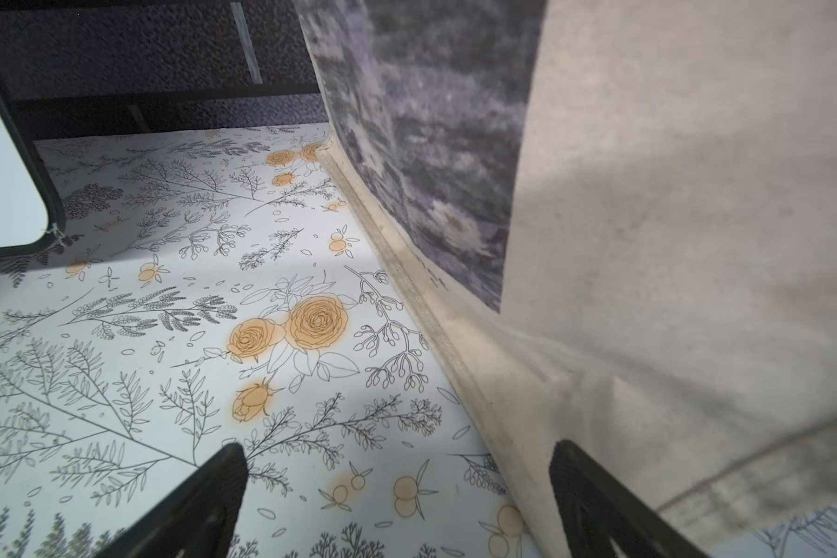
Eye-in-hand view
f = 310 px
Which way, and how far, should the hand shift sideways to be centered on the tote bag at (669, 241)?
58 millimetres right.

